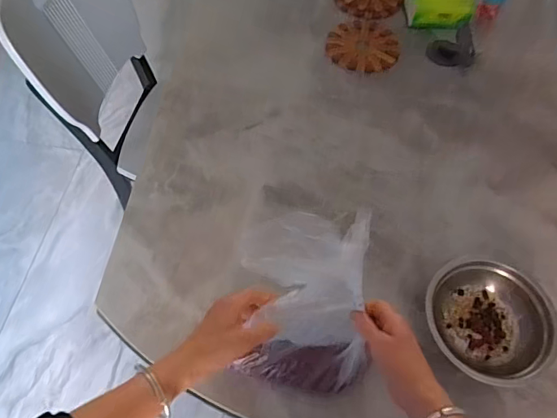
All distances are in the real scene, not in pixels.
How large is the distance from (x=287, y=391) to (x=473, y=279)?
0.331 m

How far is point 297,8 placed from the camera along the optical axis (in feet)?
3.453

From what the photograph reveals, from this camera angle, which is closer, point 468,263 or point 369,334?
point 369,334

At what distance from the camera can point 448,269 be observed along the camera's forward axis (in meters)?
0.662

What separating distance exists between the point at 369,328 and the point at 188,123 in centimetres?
54.0

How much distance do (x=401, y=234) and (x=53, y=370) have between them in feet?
3.692

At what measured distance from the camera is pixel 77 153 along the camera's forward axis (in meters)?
1.716

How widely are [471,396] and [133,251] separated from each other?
569 millimetres

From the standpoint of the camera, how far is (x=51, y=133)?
5.779 ft

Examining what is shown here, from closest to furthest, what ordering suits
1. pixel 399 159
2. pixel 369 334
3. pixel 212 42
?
pixel 369 334
pixel 399 159
pixel 212 42

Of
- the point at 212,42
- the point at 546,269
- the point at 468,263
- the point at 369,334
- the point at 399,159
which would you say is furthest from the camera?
the point at 212,42

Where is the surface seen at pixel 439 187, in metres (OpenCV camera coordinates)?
(0.288, -0.039, 0.796)

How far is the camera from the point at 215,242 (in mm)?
748

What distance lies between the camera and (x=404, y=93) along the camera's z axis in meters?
0.916

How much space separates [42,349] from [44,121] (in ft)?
3.011

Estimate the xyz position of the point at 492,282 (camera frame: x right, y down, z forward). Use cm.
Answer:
(32.6, 11.2, 67.9)

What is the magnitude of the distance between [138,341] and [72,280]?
92.7 centimetres

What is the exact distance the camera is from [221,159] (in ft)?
2.716

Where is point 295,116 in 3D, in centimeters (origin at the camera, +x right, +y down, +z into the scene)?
(3.3, -18.5, 89.0)

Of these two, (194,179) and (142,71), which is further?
(142,71)

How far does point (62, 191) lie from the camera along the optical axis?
1.627 metres

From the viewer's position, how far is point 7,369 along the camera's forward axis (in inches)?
51.96

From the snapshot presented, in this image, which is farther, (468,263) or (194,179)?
(194,179)
